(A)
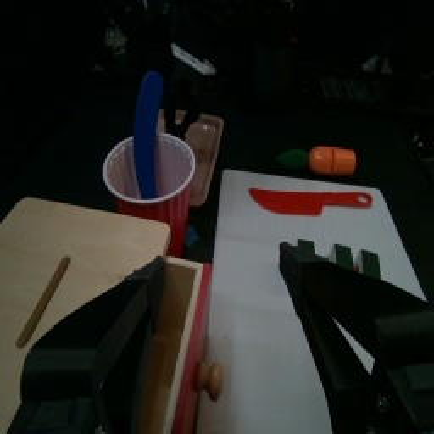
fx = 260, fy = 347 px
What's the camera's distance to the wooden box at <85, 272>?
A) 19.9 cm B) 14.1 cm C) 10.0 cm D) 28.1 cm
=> A
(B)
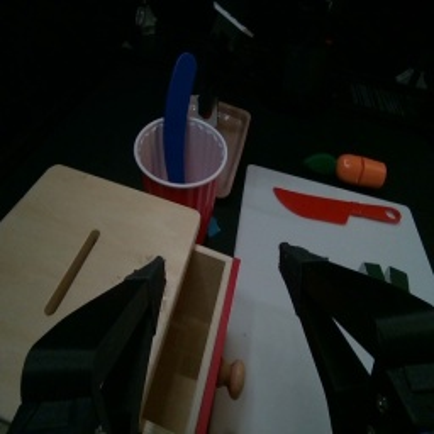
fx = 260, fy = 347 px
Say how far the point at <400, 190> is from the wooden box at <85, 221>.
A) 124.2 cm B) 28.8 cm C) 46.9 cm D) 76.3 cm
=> C
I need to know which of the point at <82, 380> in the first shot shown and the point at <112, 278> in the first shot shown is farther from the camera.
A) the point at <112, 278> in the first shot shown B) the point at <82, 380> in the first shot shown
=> A
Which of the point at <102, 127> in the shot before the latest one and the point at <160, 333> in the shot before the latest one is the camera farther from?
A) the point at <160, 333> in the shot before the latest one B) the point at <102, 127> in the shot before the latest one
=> B
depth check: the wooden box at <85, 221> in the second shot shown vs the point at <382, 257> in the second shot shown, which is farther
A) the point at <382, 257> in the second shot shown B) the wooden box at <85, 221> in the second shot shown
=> A
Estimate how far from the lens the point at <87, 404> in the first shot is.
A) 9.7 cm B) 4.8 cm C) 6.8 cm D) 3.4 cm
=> C
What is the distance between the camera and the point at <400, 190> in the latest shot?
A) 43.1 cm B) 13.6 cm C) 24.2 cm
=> A
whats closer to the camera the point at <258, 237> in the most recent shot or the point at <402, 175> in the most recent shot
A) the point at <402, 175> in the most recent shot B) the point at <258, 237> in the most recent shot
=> B
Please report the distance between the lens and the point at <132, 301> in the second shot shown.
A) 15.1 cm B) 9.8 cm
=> B
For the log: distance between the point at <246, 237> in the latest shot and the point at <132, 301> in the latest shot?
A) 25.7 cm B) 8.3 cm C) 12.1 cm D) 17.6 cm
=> A
